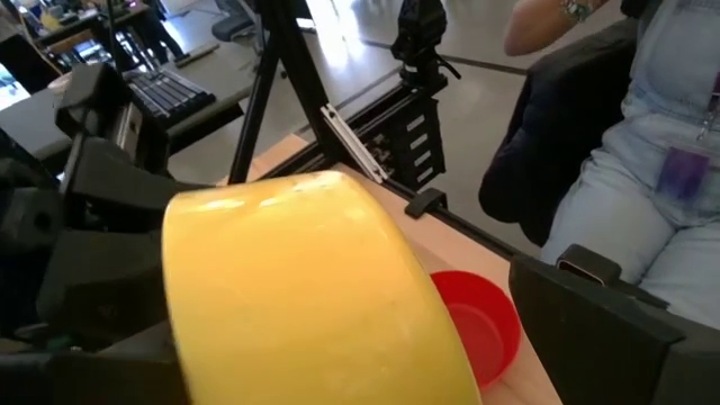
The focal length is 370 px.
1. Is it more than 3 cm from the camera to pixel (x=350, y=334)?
Yes
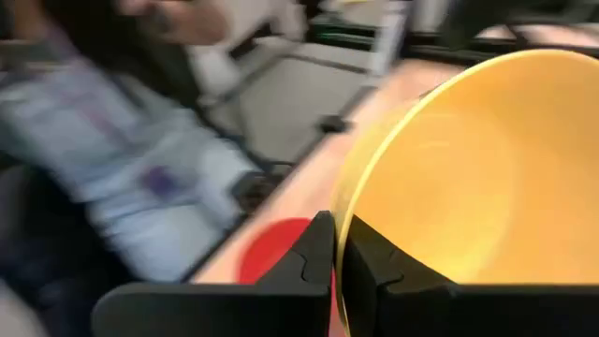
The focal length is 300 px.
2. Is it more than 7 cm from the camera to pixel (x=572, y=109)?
Yes
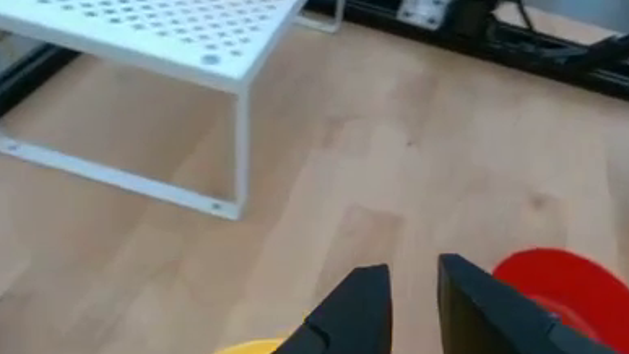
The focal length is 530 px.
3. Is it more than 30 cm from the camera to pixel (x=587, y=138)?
Yes
